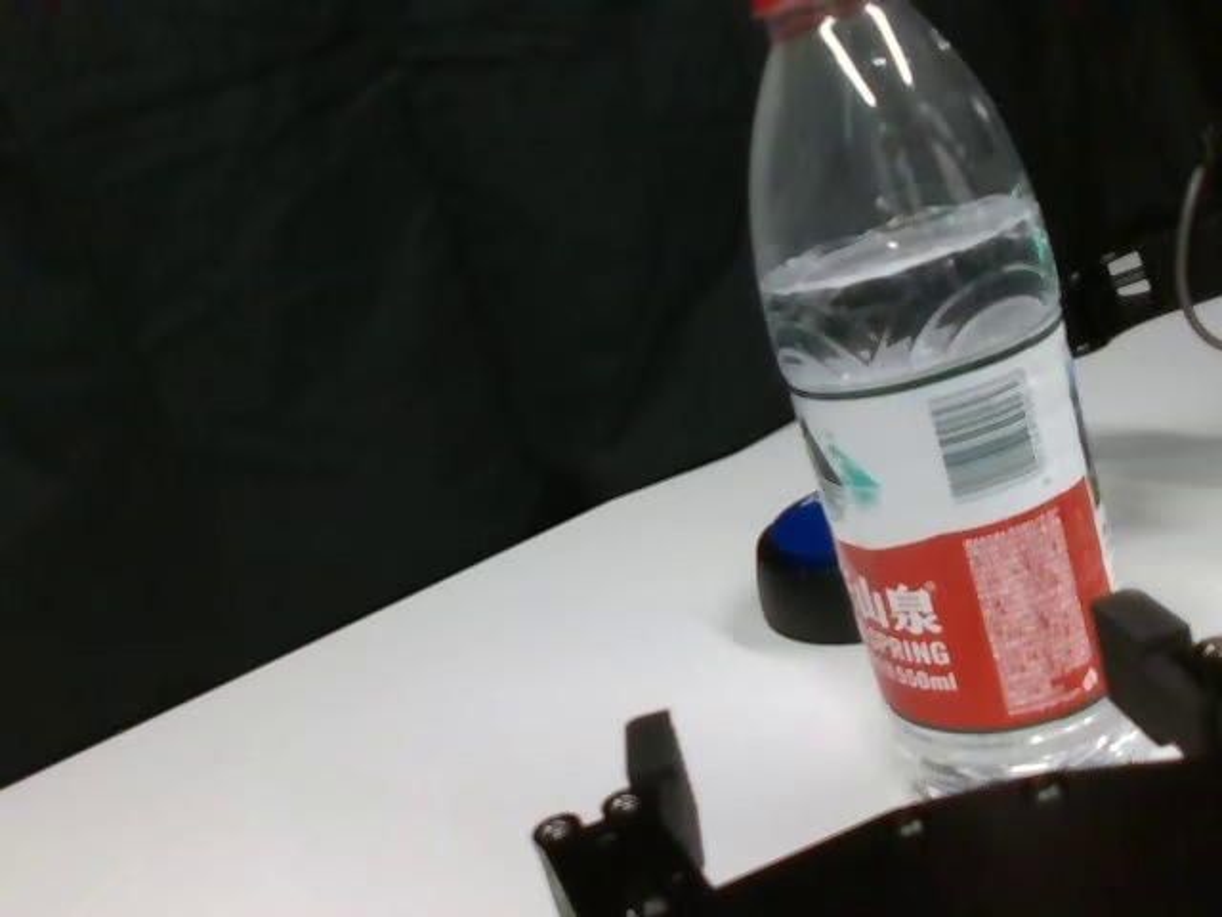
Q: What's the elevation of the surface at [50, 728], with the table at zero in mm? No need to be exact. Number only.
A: 19
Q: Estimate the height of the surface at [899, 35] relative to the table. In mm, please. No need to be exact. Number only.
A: 194
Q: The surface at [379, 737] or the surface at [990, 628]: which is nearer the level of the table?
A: surface at [379, 737]
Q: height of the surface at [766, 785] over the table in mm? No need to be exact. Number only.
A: 0
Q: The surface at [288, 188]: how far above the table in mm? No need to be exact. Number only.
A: 213
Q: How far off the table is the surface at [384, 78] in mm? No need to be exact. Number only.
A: 246
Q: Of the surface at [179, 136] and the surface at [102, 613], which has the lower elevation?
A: surface at [102, 613]
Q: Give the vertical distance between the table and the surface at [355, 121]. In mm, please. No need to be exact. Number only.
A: 232
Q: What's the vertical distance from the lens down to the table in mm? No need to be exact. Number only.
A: 200
